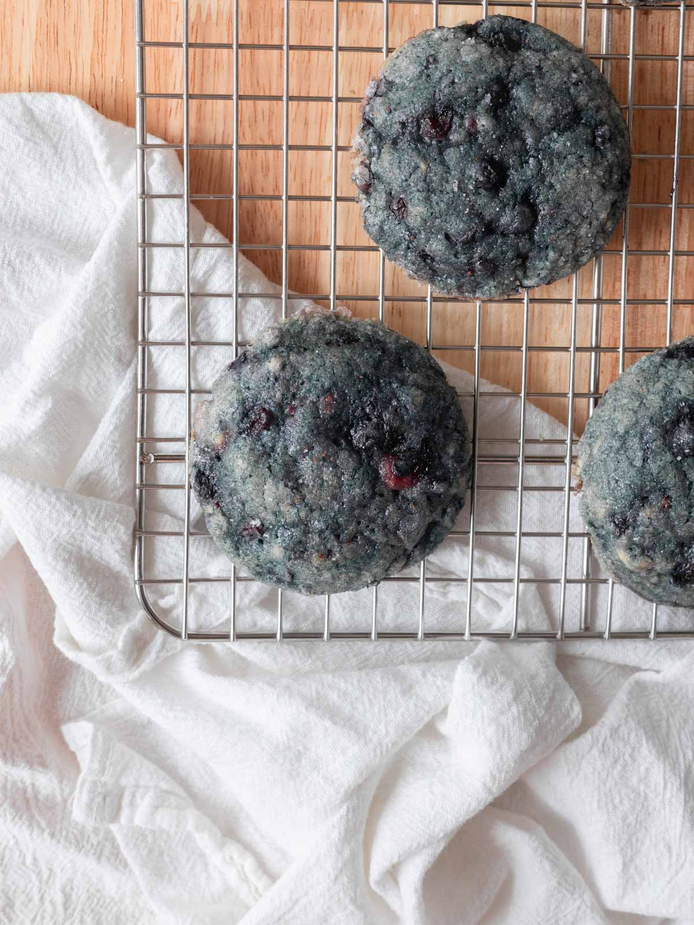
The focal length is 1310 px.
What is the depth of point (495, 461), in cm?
36.0
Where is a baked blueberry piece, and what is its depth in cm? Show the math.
Pixel: (331, 455)
Edges: (231, 555), (428, 355)
Size in the image = √((428 − 231)² + (555 − 355)²) = 281 px
Physical size ≈ 7.0 cm
Depth = focal length × physical size / size in the image = 1310 × 7.0 / 281 = 32.6 cm
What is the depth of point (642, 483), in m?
0.326
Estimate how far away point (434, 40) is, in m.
0.325
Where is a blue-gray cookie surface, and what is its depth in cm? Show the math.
Pixel: (491, 157)
Edges: (456, 293), (525, 21)
Size in the image = √((525 − 456)² + (293 − 21)²) = 281 px
Physical size ≈ 7.0 cm
Depth = focal length × physical size / size in the image = 1310 × 7.0 / 281 = 32.6 cm
